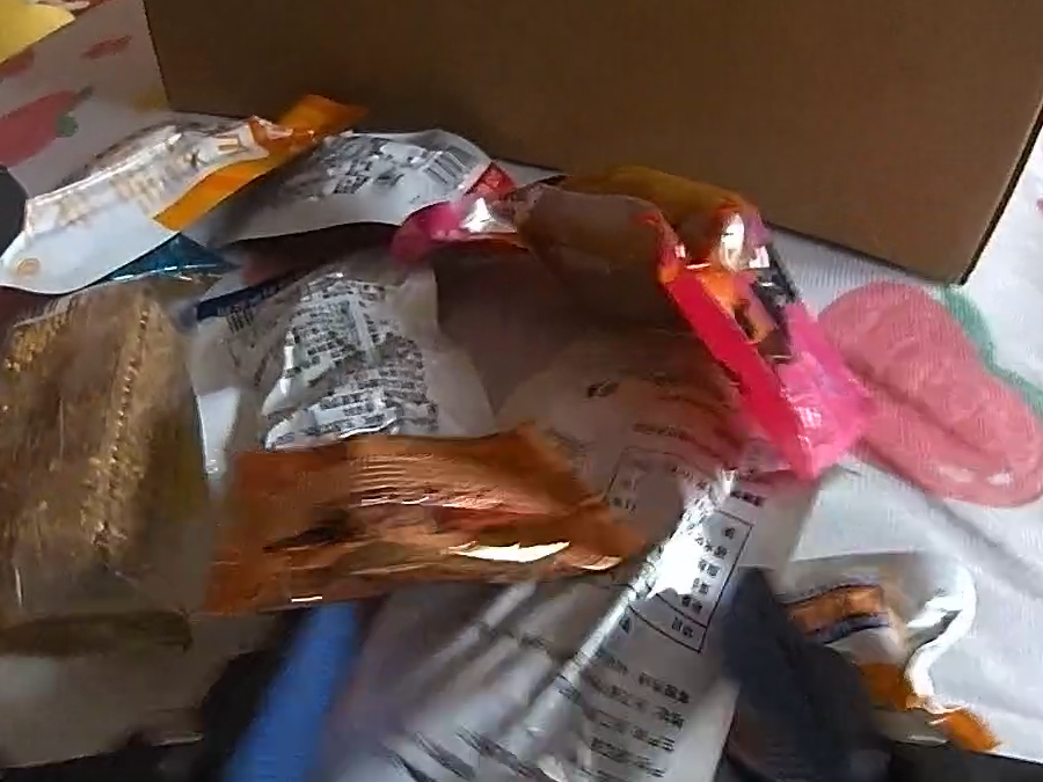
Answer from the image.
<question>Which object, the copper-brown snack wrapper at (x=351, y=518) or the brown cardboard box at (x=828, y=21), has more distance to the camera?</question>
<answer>the brown cardboard box</answer>
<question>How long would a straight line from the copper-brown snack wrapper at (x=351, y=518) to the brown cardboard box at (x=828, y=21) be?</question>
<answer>15.8cm</answer>
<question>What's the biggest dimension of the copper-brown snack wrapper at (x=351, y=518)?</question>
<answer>6.3cm</answer>
